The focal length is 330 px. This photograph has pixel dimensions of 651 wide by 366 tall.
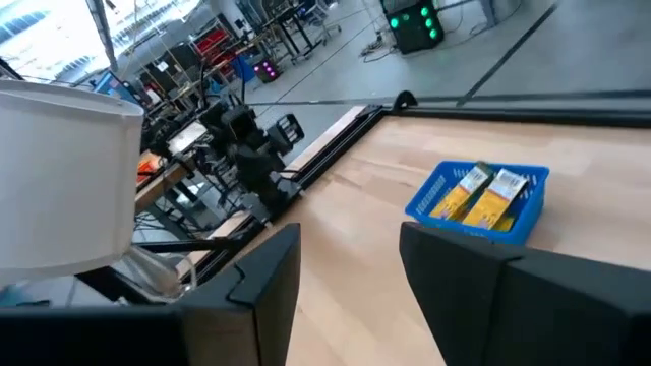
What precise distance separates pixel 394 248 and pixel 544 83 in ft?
7.97

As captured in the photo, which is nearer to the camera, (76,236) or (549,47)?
(76,236)

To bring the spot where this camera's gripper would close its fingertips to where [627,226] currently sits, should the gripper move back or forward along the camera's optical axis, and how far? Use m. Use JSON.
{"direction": "forward", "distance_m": 0.249}

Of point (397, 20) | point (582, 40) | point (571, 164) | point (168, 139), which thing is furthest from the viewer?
point (397, 20)

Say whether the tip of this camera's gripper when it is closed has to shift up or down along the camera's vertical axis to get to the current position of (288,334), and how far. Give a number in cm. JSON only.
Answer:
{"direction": "down", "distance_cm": 2.2}

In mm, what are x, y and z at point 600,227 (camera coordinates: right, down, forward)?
(314, 52, 372)

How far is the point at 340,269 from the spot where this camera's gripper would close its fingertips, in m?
0.46

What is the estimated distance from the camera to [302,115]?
436.9 centimetres

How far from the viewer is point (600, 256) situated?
0.35m

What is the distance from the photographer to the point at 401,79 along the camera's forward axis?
3657mm

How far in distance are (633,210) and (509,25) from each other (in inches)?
141.59

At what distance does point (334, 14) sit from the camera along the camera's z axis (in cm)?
600.7

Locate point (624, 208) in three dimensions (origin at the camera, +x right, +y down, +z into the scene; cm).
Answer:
(34.1, 3.1, 37.3)

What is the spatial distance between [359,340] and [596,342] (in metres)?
0.44

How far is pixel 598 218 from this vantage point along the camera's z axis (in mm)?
381

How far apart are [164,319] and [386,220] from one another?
1.839 feet

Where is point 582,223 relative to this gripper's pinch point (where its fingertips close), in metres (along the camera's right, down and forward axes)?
(0.294, 0.031, 0.278)

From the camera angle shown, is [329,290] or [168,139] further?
[168,139]

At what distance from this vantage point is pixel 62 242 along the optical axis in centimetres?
39.8

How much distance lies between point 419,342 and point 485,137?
390mm

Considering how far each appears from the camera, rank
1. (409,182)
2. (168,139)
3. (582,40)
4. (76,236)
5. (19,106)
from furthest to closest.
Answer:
(582,40)
(168,139)
(409,182)
(76,236)
(19,106)

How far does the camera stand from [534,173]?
0.41m

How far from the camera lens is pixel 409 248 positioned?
97 mm

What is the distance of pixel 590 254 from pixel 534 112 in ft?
0.95

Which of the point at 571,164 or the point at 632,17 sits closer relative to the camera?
the point at 571,164

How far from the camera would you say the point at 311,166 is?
874 mm

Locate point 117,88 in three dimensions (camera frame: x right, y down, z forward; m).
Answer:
(-1.878, -0.842, 2.980)
